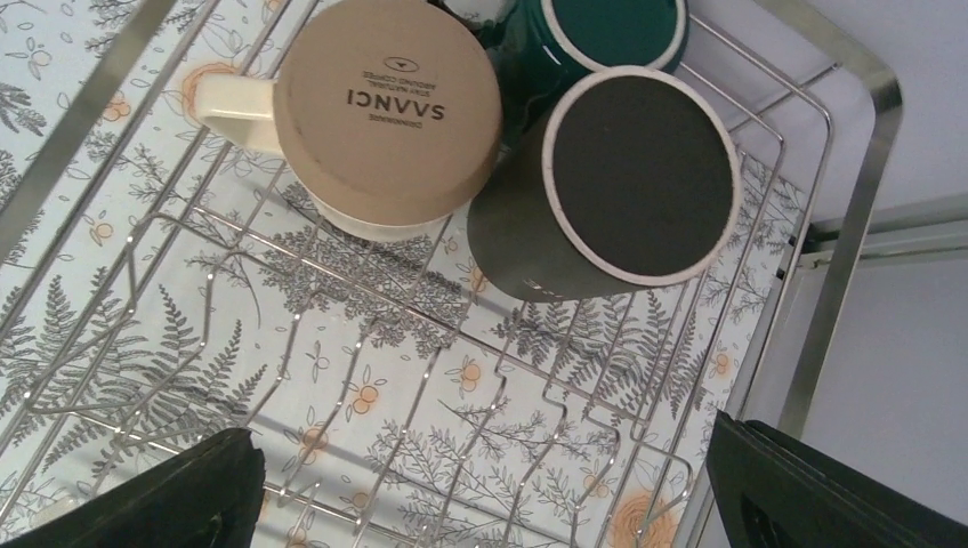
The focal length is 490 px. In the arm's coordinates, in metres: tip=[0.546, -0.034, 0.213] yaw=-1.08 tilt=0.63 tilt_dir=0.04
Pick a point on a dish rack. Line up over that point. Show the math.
Dish rack: at (344, 279)
Spot straight below the gripper: (398, 375)
Error right in the picture ≈ -0.032 m
Error up in the picture ≈ 0.055 m
Picture right, in the arm's axes = (cos(yaw), sin(yaw)) = (cos(-1.08), sin(-1.08)) = (0.471, -0.882)
Picture up, in the arm's axes = (-sin(yaw), cos(yaw)) = (0.882, 0.471)
Move = error right × picture right + error up × picture up = -0.032 × (0.471, -0.882) + 0.055 × (0.882, 0.471) = (0.033, 0.054) m
New position = tip + move = (0.546, -0.034) + (0.033, 0.054) = (0.579, 0.020) m
Length of the move = √(0.033² + 0.054²) = 0.063 m
Lined up before the move (within 0.02 m)? 0.063 ≥ 0.02, so no
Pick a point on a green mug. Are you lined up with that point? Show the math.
Green mug: at (559, 39)
Spot straight below the gripper: (398, 375)
Error right in the picture ≈ 0.052 m
Error up in the picture ≈ 0.144 m
Picture right, in the arm's axes = (cos(yaw), sin(yaw)) = (cos(-1.08), sin(-1.08)) = (0.471, -0.882)
Picture up, in the arm's axes = (-sin(yaw), cos(yaw)) = (0.882, 0.471)
Move = error right × picture right + error up × picture up = 0.052 × (0.471, -0.882) + 0.144 × (0.882, 0.471) = (0.151, 0.022) m
New position = tip + move = (0.546, -0.034) + (0.151, 0.022) = (0.697, -0.012) m
Length of the move = √(0.151² + 0.022²) = 0.153 m
Lined up (within 0.02 m)? 0.153 ≥ 0.02, so no
